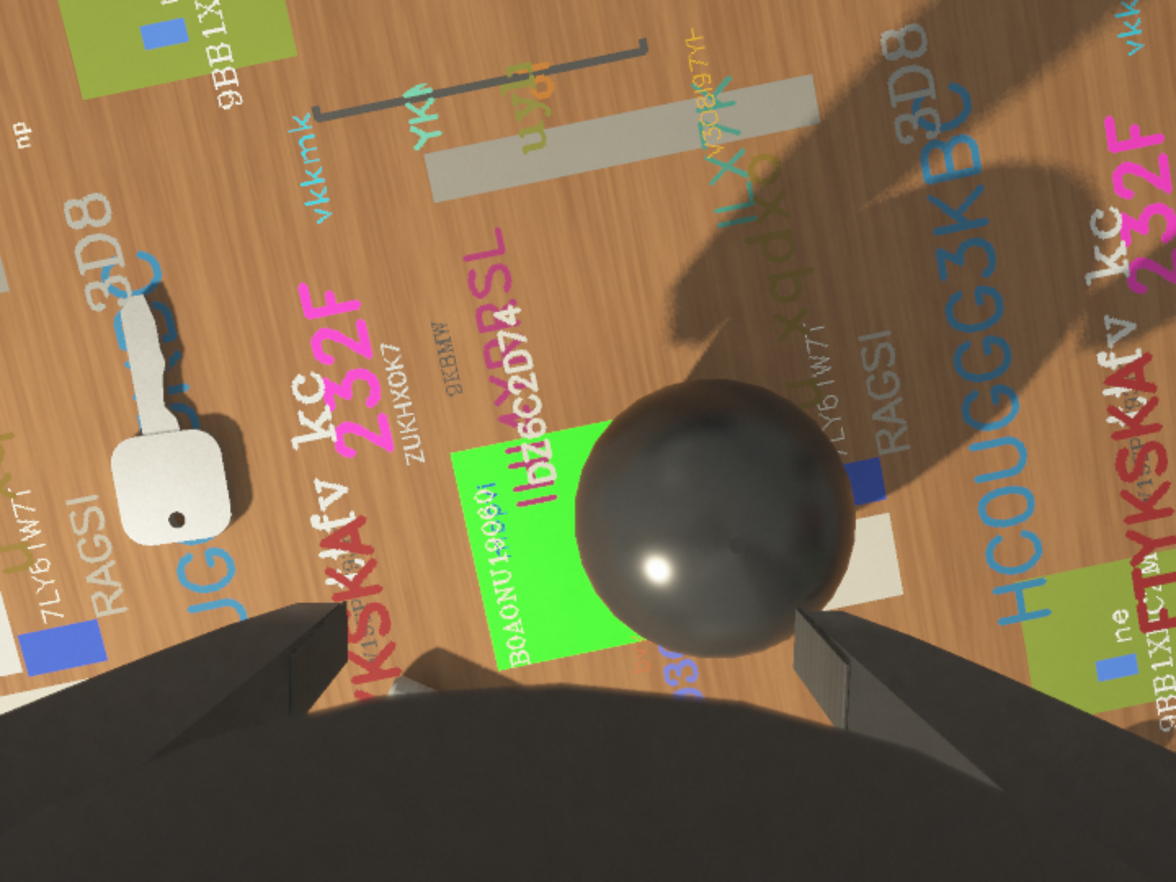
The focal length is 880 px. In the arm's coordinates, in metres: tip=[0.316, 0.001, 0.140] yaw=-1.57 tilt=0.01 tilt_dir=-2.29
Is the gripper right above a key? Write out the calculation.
Key: at (165, 451)
Spot straight below the gripper: (571, 567)
Gap right in the picture ~ -0.094 m
Gap up in the picture ~ 0.026 m
Picture right, in the arm's axes = (cos(yaw), sin(yaw)) = (cos(-1.57), sin(-1.57)) = (0.001, -1.000)
Picture up, in the arm's axes = (-sin(yaw), cos(yaw)) = (1.000, 0.001)
Move = gap right * picture right + gap up * picture up = -0.094 * (0.001, -1.000) + 0.026 * (1.000, 0.001) = (0.026, 0.094) m
Target = tip + move = (0.316, 0.001) + (0.026, 0.094) = (0.342, 0.095) m
Distance to move = sqrt(0.026**2 + 0.094**2) = 0.098 m
Lined up (within 0.02 m)? 0.098 >= 0.02, so no
